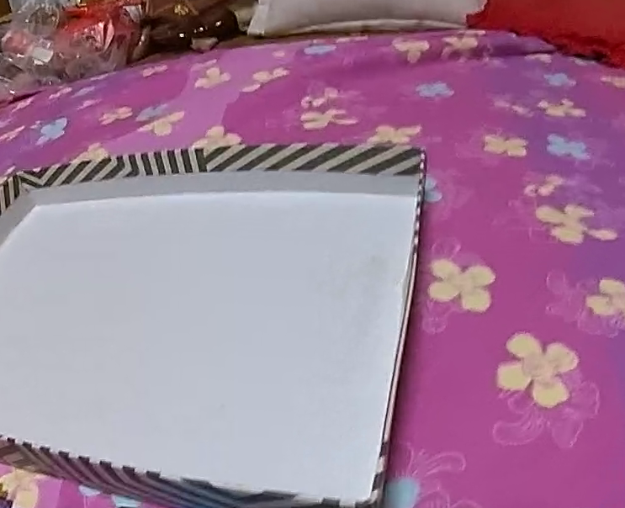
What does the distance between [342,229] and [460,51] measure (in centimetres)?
35.0

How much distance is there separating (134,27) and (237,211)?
2.437ft

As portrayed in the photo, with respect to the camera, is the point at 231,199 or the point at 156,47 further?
the point at 156,47

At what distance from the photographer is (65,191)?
38.6 cm

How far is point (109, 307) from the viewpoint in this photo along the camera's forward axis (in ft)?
0.925

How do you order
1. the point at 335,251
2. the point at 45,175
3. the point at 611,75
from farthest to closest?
the point at 611,75, the point at 45,175, the point at 335,251

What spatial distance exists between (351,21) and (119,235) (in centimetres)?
65.5

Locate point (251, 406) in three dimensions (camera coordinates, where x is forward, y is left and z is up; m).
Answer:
(0.216, 0.027, -0.066)

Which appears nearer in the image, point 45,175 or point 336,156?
point 336,156

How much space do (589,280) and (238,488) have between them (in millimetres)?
215

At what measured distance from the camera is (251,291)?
0.275 meters

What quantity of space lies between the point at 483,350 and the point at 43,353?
236mm

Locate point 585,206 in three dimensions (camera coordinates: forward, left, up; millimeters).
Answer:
(309, -178, 39)

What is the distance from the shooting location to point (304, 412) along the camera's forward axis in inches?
8.27

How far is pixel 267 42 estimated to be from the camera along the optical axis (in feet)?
2.827

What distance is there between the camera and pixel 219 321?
0.260 metres

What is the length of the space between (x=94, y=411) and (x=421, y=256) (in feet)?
0.623

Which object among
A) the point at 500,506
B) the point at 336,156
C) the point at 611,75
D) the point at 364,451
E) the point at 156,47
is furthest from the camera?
the point at 156,47

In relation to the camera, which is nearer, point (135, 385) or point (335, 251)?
point (135, 385)

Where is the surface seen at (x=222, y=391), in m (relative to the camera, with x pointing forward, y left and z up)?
(0.224, 0.041, -0.061)

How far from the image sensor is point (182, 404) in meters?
0.222

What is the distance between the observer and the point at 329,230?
12.08 inches

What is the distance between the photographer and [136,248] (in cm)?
32.3
